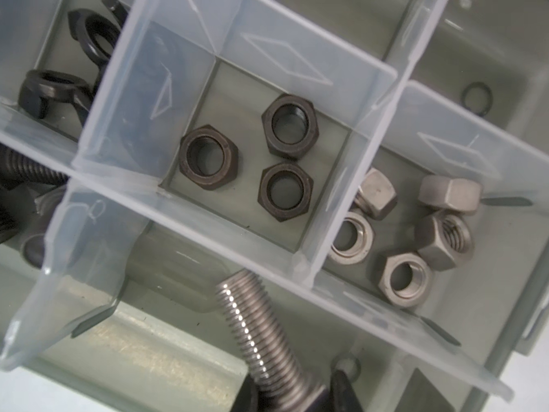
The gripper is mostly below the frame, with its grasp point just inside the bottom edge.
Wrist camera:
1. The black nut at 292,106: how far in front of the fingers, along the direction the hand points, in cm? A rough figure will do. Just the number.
7
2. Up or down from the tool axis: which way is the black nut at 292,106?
up
